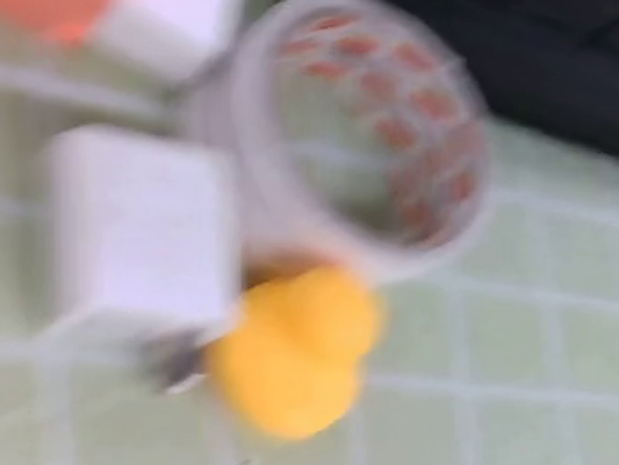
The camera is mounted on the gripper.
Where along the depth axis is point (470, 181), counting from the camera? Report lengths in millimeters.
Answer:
367 mm
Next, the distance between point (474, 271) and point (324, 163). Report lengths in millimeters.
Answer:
70 mm
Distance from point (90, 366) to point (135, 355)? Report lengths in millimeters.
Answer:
13 mm
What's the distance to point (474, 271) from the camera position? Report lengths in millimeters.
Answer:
399 mm
